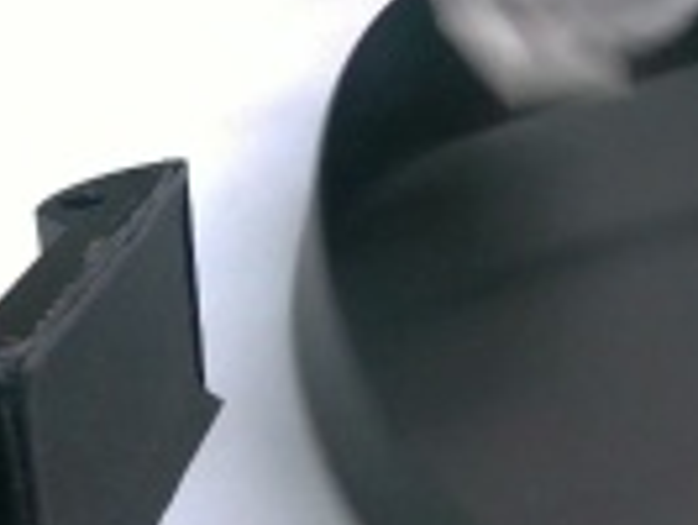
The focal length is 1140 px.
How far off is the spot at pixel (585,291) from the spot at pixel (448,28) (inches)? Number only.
2.1

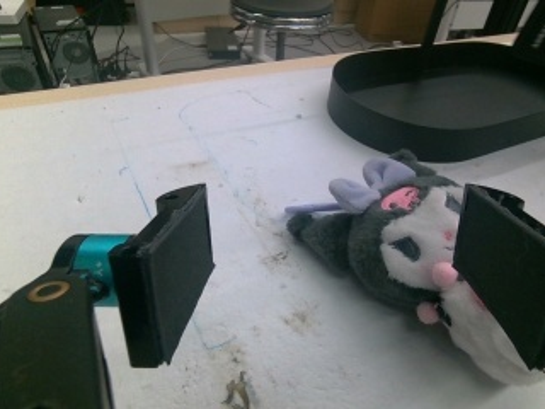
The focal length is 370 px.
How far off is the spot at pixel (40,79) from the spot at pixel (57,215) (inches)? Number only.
48.5

